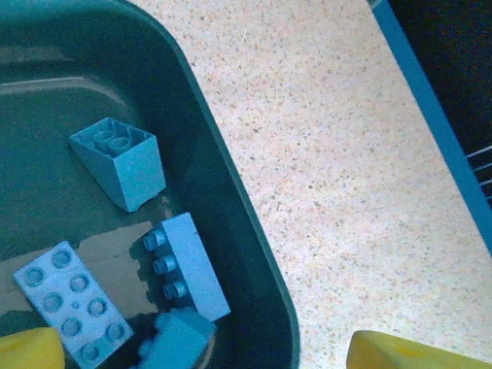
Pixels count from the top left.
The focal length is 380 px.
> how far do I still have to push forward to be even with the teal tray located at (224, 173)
129mm
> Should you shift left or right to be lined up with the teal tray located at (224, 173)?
right
